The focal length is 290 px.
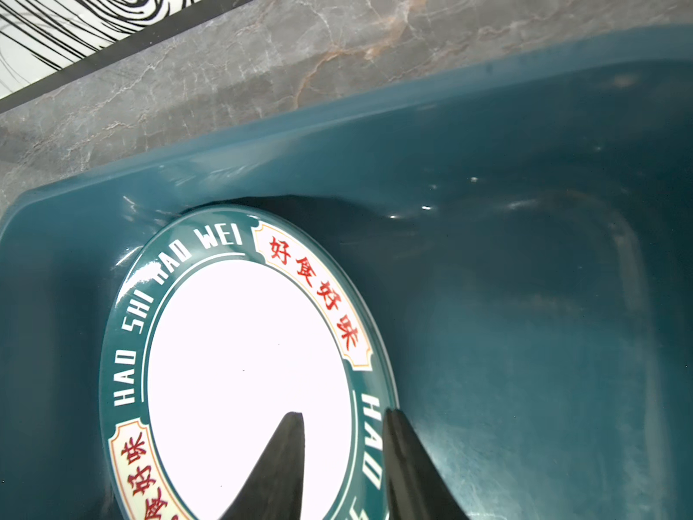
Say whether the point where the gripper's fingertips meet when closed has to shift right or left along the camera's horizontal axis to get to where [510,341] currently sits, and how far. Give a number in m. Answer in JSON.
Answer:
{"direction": "right", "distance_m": 0.078}

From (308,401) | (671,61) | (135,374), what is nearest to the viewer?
(671,61)

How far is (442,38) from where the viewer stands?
0.508 ft

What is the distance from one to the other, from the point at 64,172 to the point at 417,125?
1.157ft

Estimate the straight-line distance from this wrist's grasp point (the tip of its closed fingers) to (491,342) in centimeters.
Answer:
8.3

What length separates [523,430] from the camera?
13.1 centimetres

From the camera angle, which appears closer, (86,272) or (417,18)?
(417,18)

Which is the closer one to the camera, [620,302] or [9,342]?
[620,302]

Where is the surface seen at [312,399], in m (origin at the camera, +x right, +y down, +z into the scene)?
(-0.017, 0.066, 0.147)

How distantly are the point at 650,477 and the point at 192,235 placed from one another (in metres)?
0.229

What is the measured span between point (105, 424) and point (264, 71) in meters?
0.245

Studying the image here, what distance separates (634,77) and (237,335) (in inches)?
7.17

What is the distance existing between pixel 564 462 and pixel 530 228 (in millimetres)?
94

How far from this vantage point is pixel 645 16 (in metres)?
0.126

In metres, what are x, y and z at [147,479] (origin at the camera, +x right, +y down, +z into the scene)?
(-0.126, 0.129, 0.181)

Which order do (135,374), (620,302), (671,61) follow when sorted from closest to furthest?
(671,61) < (620,302) < (135,374)

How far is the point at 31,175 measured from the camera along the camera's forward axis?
298 millimetres

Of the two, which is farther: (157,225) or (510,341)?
(157,225)

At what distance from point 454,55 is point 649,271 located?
12.6 centimetres

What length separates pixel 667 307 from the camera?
0.108 metres

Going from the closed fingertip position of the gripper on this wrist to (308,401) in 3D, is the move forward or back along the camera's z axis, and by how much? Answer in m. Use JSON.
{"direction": "forward", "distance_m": 0.054}

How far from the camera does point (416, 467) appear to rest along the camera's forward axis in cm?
6.8

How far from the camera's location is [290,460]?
0.240 ft

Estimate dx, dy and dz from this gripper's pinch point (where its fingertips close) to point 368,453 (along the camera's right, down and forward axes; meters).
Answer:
(0.013, 0.029, 0.032)

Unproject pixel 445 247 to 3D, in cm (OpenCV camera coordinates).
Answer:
(4.9, -0.6, 14.6)

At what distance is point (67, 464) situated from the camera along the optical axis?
19.5cm

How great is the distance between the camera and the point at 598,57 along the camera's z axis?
0.226 ft
